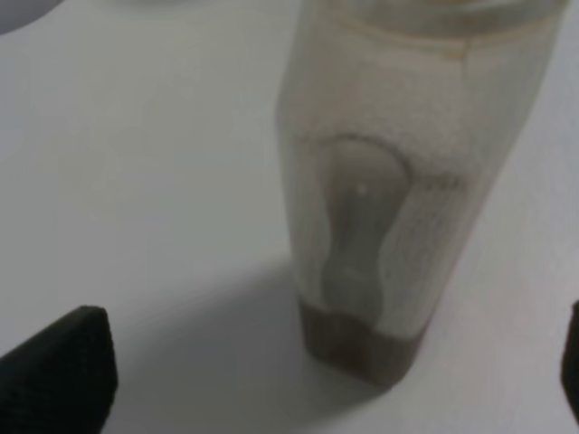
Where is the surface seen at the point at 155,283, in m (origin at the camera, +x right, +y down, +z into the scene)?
(-0.035, 0.018, 0.146)

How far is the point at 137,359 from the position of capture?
0.13 m

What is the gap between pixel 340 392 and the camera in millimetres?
127

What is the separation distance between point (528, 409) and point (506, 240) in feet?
0.15

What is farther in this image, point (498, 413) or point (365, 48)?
point (365, 48)

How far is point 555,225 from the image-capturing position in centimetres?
14.9

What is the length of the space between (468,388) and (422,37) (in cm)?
11.6

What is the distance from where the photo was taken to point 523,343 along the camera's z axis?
0.419 ft

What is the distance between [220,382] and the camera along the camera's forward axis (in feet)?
0.43

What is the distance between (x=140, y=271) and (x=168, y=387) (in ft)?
0.11

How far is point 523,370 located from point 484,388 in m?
0.01

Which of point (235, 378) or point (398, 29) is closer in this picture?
point (235, 378)

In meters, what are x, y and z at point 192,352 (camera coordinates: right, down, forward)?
(-0.023, 0.034, 0.134)

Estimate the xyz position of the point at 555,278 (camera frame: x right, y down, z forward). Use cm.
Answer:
(6.7, 1.6, 13.9)

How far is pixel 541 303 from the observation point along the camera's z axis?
135mm

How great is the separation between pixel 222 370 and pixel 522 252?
8.2cm

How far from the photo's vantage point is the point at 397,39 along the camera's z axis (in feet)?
0.61

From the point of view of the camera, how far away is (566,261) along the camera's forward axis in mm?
142

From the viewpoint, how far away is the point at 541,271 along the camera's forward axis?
5.53 inches

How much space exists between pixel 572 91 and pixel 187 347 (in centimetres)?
14.3
